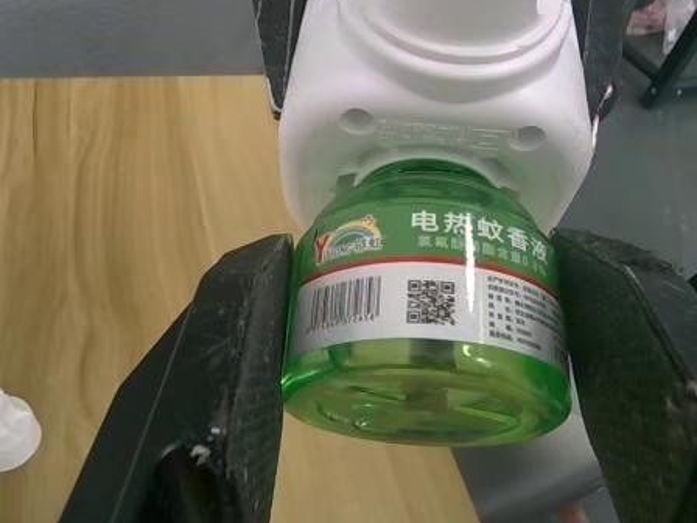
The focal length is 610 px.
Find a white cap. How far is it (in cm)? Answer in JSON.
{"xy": [2, 433], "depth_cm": 25.3}
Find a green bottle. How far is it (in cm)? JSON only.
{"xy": [427, 326], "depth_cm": 7.4}
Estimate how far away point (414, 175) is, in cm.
9.0
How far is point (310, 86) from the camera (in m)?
0.089
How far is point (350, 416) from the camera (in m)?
0.089
